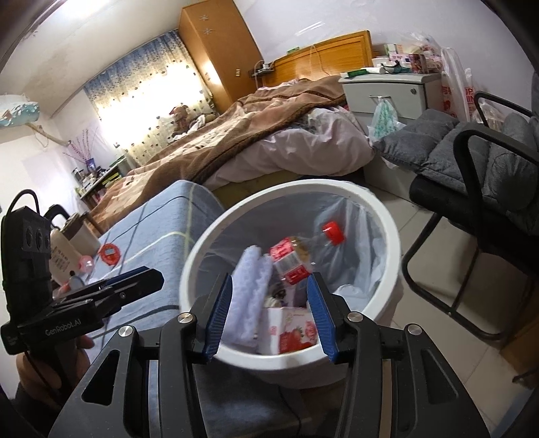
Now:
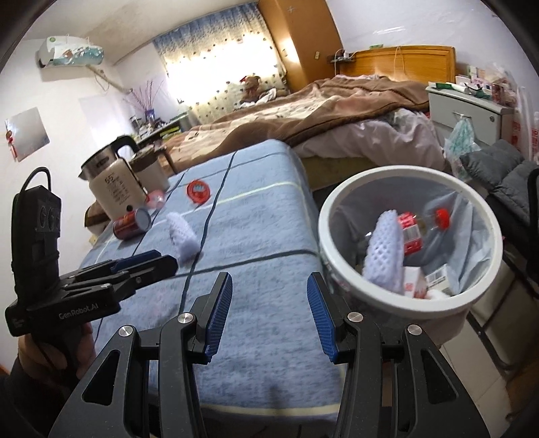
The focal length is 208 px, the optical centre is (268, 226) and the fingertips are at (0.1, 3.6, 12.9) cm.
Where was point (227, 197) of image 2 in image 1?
[131, 256]
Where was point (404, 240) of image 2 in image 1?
[279, 272]
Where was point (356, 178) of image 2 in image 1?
[228, 213]
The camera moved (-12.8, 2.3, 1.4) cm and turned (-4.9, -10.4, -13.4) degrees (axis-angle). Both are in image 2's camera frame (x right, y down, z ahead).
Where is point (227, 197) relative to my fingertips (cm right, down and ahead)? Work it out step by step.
Same point in image 1: (131, 256)
Lens distortion: too large to triangulate
Estimated depth ≈ 36.0 cm
Right of the camera = (x - centre x) · depth / focal length = (227 - 268) · 36.0 / 208 = -7.1 cm
Down from the camera = (y - centre y) · depth / focal length = (197 - 226) · 36.0 / 208 = -5.0 cm
Offset = (right, down, depth) - fingertips = (-7.1, -5.0, 36.0) - (0.1, 3.6, 12.9) = (-7.2, -8.6, 23.1) cm
Between the fingers? no
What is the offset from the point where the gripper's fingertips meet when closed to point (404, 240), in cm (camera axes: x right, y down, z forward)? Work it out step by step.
Same point in image 1: (279, 272)
Lens distortion: too large to triangulate
Estimated depth ≈ 23.5 cm
Right of the camera ≈ 18.3 cm
Down from the camera ≈ 1.8 cm
Offset = (right, down, depth) - fingertips = (18.3, 1.8, 23.5) - (0.1, 3.6, 12.9) = (18.2, -1.8, 10.6) cm
Between the fingers? no
